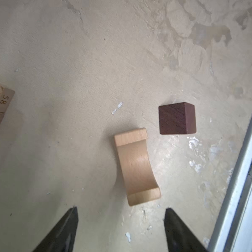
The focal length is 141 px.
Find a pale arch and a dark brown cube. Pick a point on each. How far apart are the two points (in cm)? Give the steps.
Pale arch: at (136, 167), depth ≈ 14.2 cm
Dark brown cube: at (177, 118), depth ≈ 14.2 cm
Gap across the image ≈ 6.2 cm
Depth gap = 14.2 − 14.2 = 0.0 cm
Distance = √(gap across the image² + depth gap²) = √(6.2² + 0.0²) = 6.2 cm
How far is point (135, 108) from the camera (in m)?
0.156
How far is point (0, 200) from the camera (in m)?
0.147
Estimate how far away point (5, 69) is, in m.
0.155
